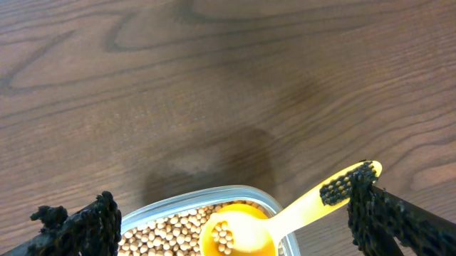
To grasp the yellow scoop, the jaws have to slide right.
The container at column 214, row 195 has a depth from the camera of 0.183 metres.
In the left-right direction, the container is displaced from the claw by 0.009 metres left.
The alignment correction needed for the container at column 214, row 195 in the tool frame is 0.009 metres left and 0.055 metres down.
